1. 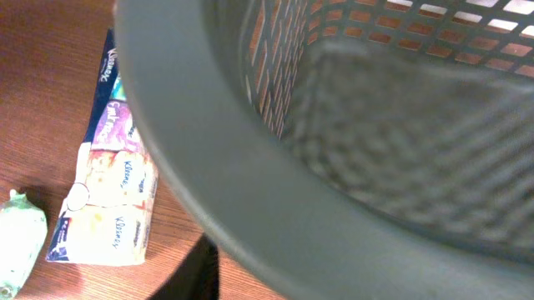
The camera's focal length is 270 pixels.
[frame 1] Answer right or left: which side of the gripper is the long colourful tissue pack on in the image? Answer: left
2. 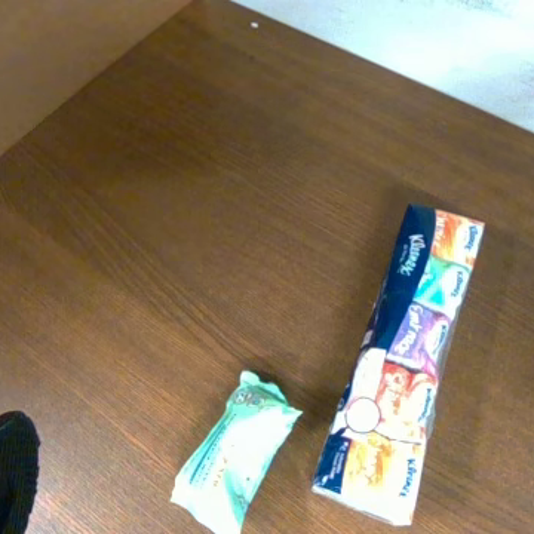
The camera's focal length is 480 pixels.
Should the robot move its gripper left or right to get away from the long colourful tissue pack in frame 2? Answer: left
